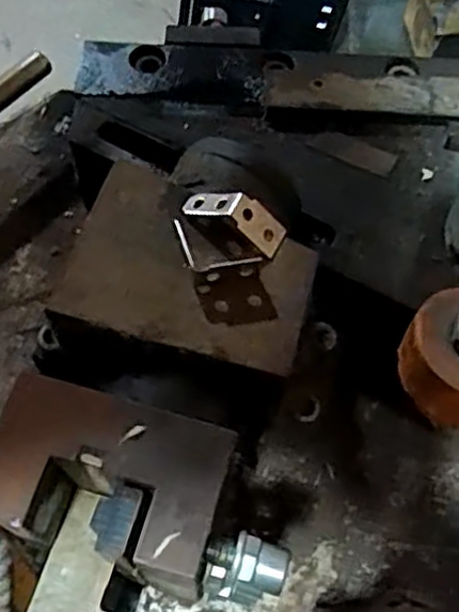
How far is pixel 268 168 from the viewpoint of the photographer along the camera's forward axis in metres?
0.35

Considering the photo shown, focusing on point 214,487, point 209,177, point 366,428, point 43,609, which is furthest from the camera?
point 366,428

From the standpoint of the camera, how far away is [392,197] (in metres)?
0.39

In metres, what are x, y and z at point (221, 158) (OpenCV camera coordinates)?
(-0.004, -0.074, 0.357)

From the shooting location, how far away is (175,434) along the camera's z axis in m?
0.25

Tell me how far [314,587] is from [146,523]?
147 millimetres

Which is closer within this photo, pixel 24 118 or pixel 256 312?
pixel 256 312

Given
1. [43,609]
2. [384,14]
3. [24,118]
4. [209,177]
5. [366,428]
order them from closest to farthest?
1. [43,609]
2. [209,177]
3. [366,428]
4. [24,118]
5. [384,14]

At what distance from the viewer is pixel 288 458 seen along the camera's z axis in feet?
1.23

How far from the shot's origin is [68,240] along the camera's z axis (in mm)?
427

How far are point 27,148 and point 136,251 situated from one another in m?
0.18

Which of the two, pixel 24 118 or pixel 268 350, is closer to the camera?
pixel 268 350

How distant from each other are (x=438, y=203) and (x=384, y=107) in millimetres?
68

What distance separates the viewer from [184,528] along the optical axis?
24.1 cm

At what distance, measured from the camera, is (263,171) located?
35.4cm

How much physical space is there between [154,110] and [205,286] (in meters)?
0.15

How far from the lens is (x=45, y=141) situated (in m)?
0.46

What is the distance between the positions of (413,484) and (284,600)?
0.09 metres

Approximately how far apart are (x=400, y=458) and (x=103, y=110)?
25.0cm

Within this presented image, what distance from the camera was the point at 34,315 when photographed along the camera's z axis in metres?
0.41

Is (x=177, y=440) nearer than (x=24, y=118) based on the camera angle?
Yes

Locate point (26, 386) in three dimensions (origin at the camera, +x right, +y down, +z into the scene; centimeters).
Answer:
(-7.1, 2.7, 25.9)

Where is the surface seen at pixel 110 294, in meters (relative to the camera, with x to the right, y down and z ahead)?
(-0.051, -0.006, 0.310)
